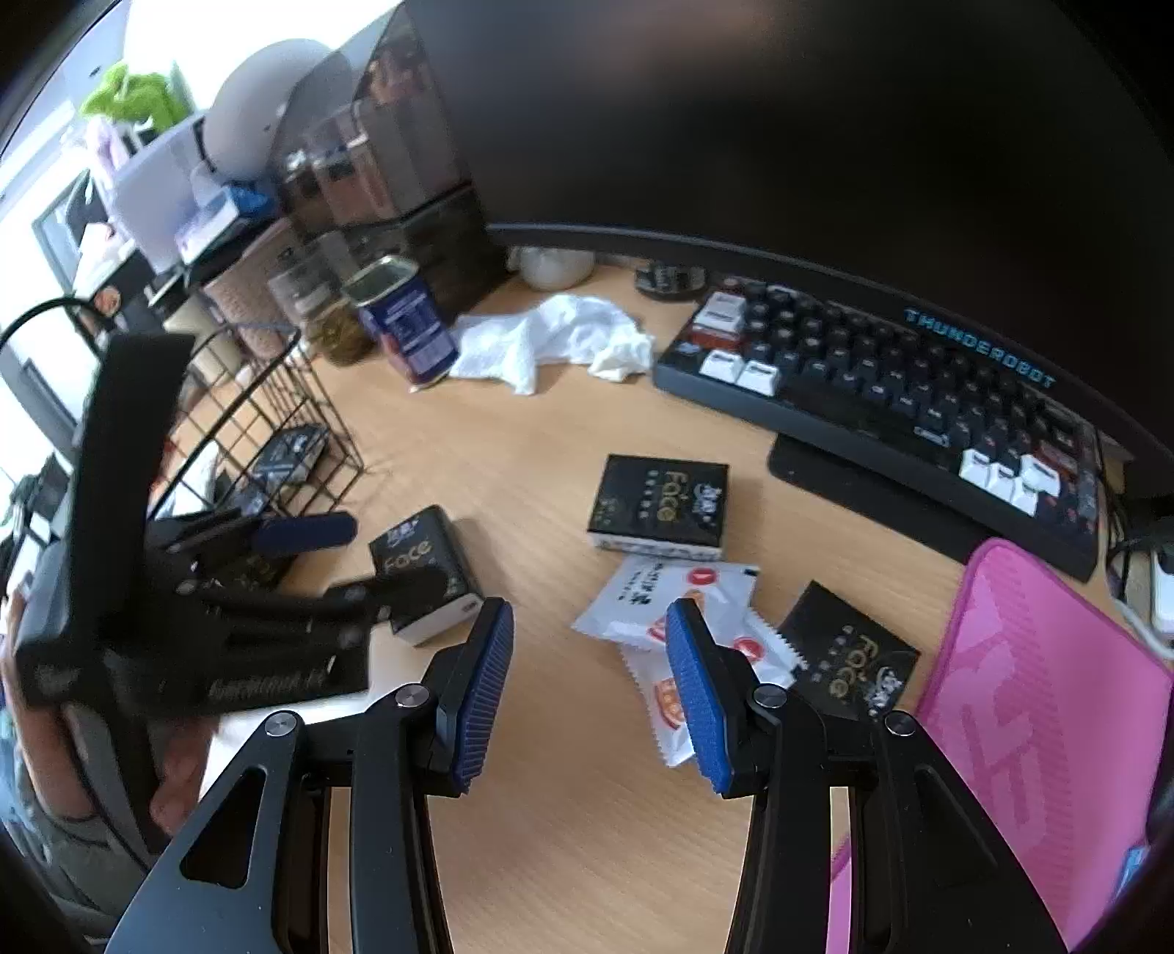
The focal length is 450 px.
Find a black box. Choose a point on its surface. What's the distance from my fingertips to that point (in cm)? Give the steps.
Where the fingertips would meet: pixel (588, 618), depth ~ 12.9 cm
Black box: pixel (662, 508), depth ~ 20.8 cm
Ahead = object depth - fingertip depth = 20.8 - 12.9 = 7.9 cm
Right of the fingertips ~ 3.5 cm
Down from the fingertips ~ -3.0 cm
Total distance = sqrt(ahead**2 + right**2 + down**2) = sqrt(7.9**2 + 3.5**2 + (-3.0)**2) = 9.1 cm
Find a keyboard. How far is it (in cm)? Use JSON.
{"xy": [923, 412], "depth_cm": 19.9}
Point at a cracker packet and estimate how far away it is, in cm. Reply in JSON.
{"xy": [629, 607], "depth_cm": 18.2}
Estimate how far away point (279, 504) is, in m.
0.282
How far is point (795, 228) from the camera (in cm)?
14.3
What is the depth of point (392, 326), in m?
0.289
